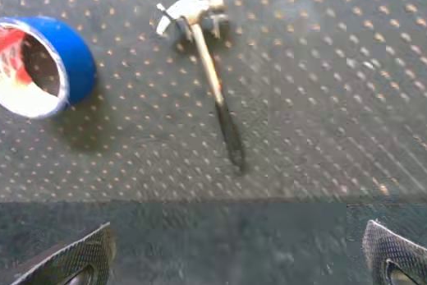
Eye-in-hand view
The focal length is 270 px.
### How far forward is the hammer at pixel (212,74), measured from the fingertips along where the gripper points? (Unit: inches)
8.2 in.

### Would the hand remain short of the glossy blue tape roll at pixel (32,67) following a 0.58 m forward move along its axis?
No.

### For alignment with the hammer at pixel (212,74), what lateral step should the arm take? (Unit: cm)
3.2 cm to the left.

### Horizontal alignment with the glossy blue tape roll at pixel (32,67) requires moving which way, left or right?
Left.

